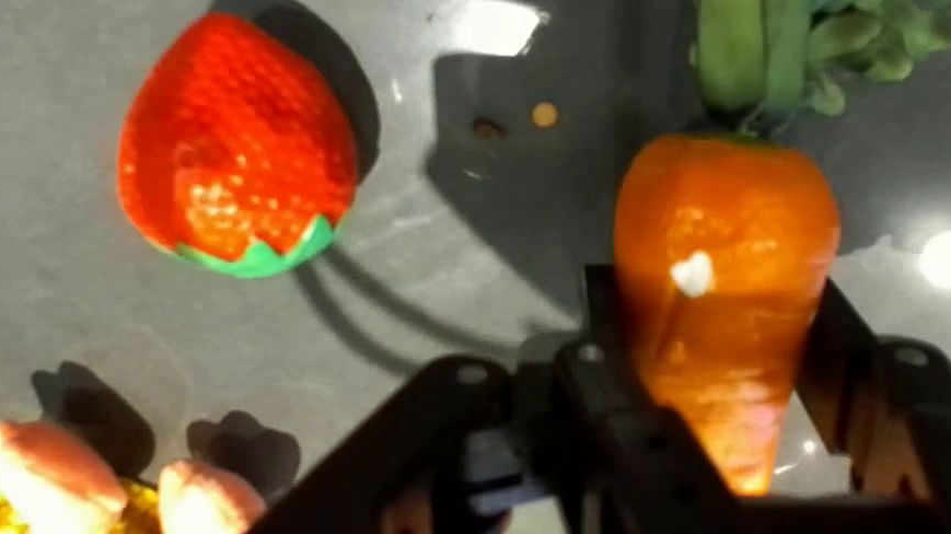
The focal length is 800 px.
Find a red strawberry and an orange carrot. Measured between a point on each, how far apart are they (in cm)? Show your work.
Red strawberry: at (233, 138), depth ≈ 14.3 cm
Orange carrot: at (726, 216), depth ≈ 13.5 cm
Offset in the image plane ≈ 8.7 cm
Depth offset = 14.3 − 13.5 = 0.8 cm
Distance = √(offset in the image plane² + depth offset²) = √(8.7² + 0.8²) = 8.7 cm
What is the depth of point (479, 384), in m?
0.116
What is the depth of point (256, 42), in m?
0.154
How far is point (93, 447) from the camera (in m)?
0.225
